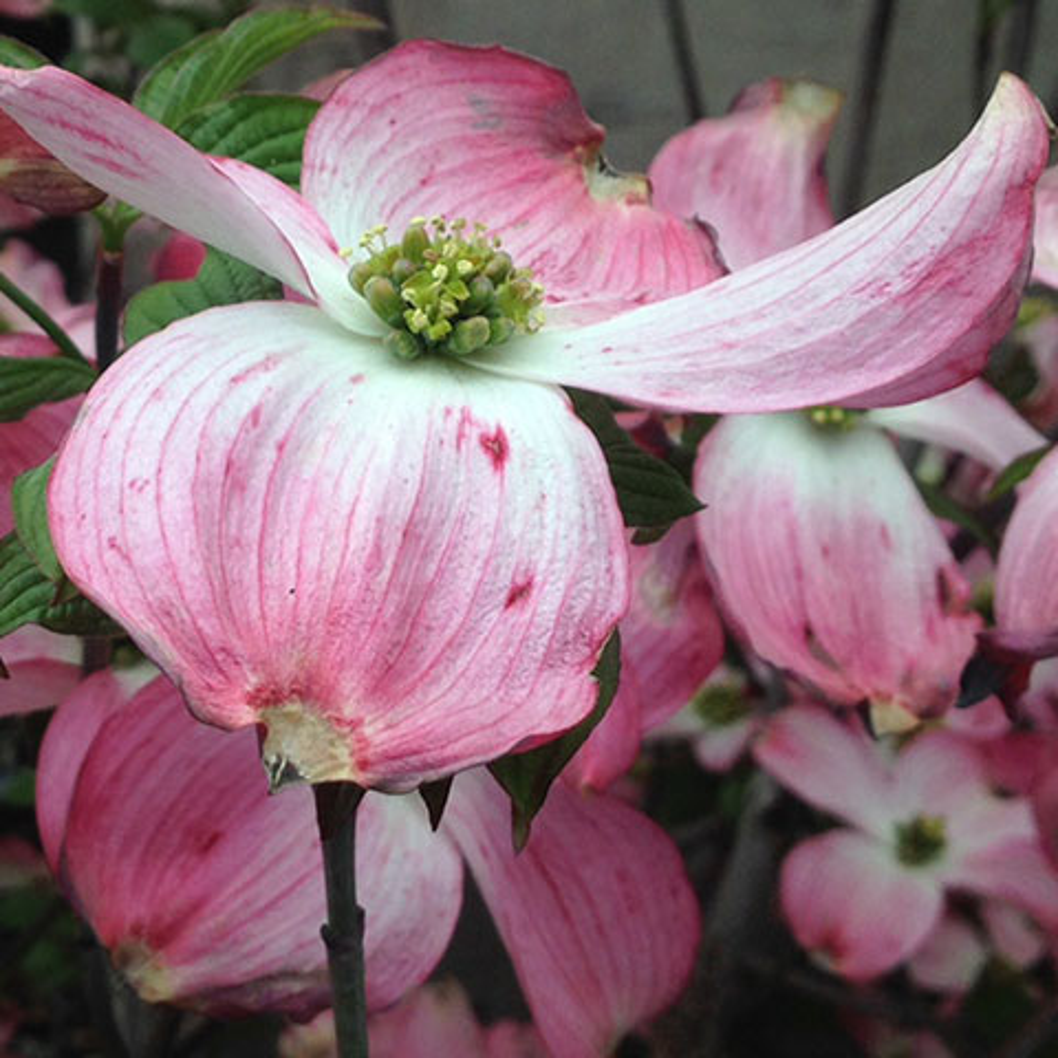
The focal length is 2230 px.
> What's farther from the viewpoint: the pale pink petal at x=347, y=541 or the flower stem at x=109, y=307?
1) the flower stem
2) the pale pink petal
1) the flower stem
> Let's figure out how wide the pale pink petal at x=347, y=541 is.
1) 16cm
2) 8cm
3) 4cm
4) 2cm
3) 4cm
